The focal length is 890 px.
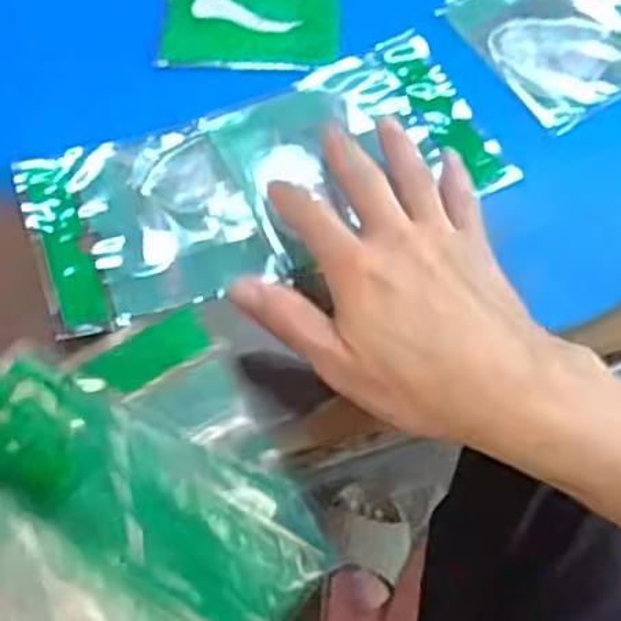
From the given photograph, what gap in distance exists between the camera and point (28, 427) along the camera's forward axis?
0.352 metres

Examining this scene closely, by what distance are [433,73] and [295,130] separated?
0.087 metres

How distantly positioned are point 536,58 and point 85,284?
0.927 ft

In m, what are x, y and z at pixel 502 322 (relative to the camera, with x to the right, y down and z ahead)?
(0.078, 0.005, 0.364)

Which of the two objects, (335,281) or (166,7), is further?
(166,7)

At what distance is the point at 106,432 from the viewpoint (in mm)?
360

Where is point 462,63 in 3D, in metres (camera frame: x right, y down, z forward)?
(0.086, -0.139, 0.504)

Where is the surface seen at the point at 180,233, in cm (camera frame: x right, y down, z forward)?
(-6.7, -3.9, 45.3)

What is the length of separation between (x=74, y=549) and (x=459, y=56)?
34.1cm

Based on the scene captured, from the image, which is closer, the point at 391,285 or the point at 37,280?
the point at 391,285

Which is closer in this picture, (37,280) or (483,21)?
(37,280)

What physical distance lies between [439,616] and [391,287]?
1.185 ft

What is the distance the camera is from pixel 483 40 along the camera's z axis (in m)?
0.516

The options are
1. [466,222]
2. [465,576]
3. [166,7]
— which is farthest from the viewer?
[465,576]

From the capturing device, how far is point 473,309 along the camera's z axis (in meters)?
0.368

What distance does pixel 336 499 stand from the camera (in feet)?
3.667

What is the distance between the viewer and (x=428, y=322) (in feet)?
1.200

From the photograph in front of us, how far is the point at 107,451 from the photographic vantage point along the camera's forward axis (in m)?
0.355

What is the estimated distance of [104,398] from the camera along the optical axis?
0.371m

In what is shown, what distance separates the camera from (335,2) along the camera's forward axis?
1.716 ft

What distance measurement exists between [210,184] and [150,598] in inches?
8.77

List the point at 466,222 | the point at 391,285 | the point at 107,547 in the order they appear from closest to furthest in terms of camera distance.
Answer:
the point at 107,547
the point at 391,285
the point at 466,222

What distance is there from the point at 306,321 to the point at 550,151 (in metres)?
0.185
